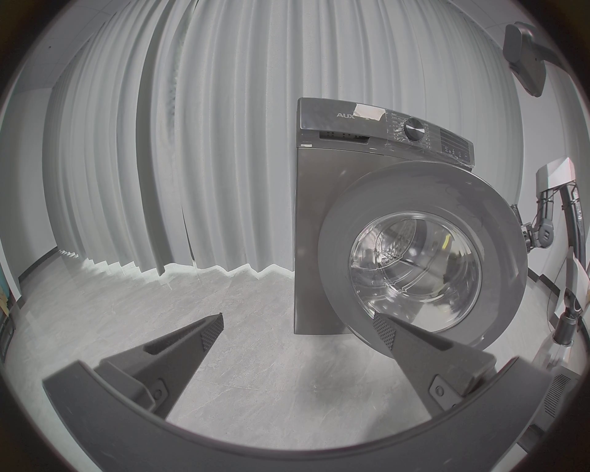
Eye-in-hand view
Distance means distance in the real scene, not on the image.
1. How far is pixel (289, 260) to pixel (349, 167)?
74.0 cm
2. For this image, is pixel (181, 157) less than 30 cm away from the camera?
No
3. Guess how far pixel (336, 209) is from the lens.
37.2 cm
4. How far does pixel (259, 323) sit from pixel (336, 209)?
64.1 cm
5. depth from camera for pixel (259, 323)
69.6 cm
6. Please determine whether pixel (349, 167) is closer to the camera than pixel (289, 260).
Yes
7. How far from the camera would you say pixel (166, 123) is?
63.8 cm
8. what's the real distance pixel (181, 157) to pixel (377, 127)
96.0 cm
